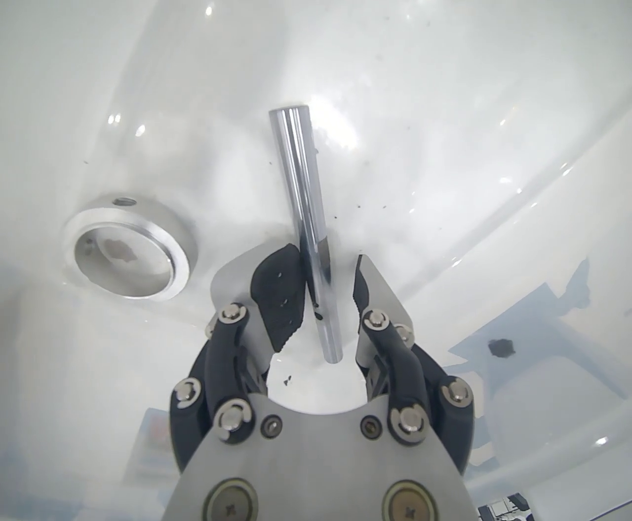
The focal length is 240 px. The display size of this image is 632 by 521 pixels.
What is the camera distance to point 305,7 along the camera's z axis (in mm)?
75

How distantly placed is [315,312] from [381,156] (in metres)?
0.092

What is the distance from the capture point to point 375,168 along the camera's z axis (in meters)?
0.107

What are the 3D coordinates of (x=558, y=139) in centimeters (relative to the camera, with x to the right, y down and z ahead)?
(11.5, -5.7, 10.1)

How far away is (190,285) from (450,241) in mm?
148

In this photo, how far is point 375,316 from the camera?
9.2cm

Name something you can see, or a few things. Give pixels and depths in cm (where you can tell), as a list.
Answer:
- chrome rod [306, 212]: 11.2 cm
- metal ring [128, 246]

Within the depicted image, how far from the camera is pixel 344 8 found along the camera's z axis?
76mm

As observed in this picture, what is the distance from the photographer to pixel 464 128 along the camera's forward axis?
9.9 centimetres

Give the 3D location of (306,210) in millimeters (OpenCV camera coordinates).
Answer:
(-3, -24, 112)

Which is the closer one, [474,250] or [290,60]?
[290,60]

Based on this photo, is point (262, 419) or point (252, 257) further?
point (252, 257)

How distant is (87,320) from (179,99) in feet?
0.463

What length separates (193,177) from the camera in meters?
0.103

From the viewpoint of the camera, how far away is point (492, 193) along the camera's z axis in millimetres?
115

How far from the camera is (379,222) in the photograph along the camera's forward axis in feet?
0.396

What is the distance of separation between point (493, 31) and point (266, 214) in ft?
0.387

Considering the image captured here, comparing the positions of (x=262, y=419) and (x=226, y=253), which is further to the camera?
(x=226, y=253)
